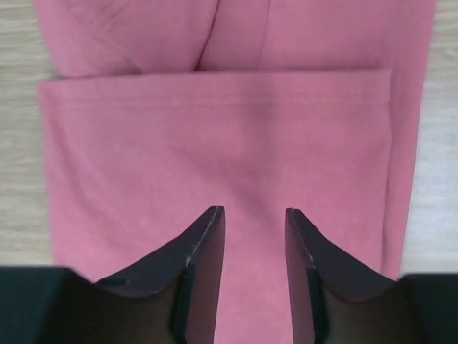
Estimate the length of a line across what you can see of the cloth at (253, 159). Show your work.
Physical size ≈ 26.3 cm
Edge pixels: (45, 159), (414, 159)
Apparent size = 414 − 45 = 369 px
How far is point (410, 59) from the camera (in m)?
0.227
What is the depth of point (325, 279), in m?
0.077
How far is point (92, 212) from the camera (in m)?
0.285
